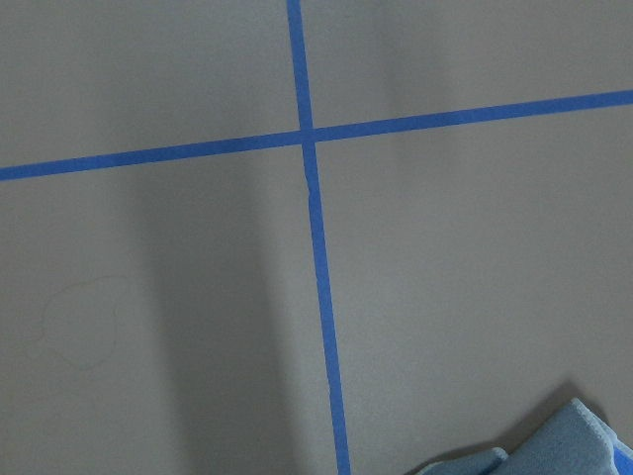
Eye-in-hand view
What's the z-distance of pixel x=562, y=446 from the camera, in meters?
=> 0.324 meters.
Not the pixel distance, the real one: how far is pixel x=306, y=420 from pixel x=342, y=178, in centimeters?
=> 19.1 centimeters.
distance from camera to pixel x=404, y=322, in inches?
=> 13.8 inches.
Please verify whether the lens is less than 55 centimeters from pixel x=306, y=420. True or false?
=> True.
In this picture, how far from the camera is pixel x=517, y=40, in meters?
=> 0.330 meters.
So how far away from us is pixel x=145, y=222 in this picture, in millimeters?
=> 355 millimeters.
